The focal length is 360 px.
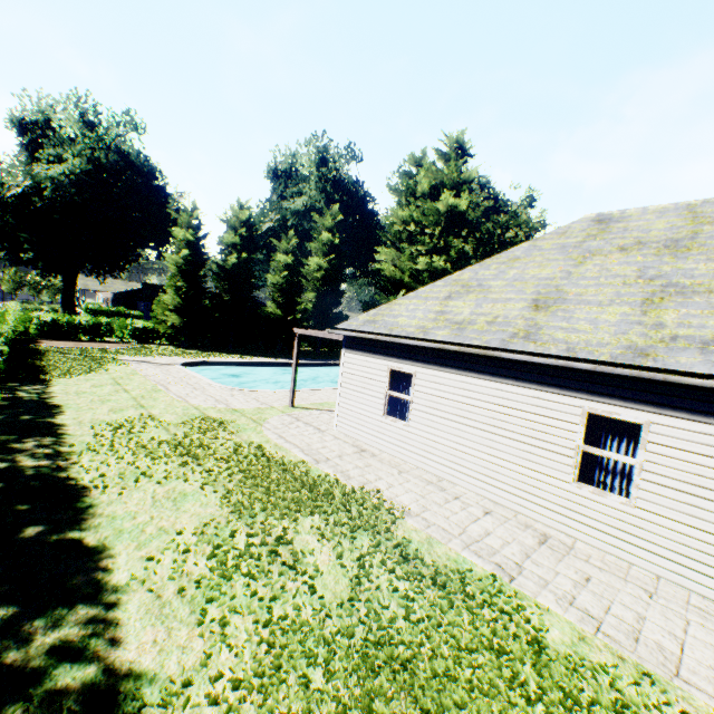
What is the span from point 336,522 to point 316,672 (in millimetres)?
2825

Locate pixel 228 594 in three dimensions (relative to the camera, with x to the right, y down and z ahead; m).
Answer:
(-1.66, 3.05, 4.59)

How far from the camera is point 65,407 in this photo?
1128 centimetres

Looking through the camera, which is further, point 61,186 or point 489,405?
point 61,186

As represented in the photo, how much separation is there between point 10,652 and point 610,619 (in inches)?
278

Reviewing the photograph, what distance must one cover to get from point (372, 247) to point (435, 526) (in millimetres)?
56248

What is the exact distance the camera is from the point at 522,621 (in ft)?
15.3

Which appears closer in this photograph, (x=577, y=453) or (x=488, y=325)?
(x=577, y=453)

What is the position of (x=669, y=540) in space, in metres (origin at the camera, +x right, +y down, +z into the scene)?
(5.15, 3.02, 5.88)

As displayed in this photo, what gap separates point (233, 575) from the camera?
4.93 m

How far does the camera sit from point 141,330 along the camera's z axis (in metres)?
31.0

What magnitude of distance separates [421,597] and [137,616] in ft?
11.5

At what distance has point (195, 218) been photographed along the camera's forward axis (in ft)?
100

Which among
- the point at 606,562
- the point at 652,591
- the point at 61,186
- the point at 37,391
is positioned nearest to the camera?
the point at 652,591

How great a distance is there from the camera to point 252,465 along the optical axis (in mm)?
8484

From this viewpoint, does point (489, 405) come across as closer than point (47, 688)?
No

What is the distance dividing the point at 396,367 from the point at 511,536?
4.96 meters

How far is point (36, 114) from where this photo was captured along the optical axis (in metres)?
38.0

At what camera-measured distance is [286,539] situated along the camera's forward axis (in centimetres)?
585

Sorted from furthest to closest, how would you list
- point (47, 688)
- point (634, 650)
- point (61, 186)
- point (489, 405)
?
point (61, 186), point (489, 405), point (634, 650), point (47, 688)

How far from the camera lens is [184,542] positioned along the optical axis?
214 inches

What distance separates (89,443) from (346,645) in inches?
314

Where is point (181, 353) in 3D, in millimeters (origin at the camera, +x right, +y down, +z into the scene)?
(-13304, -296, 27031)
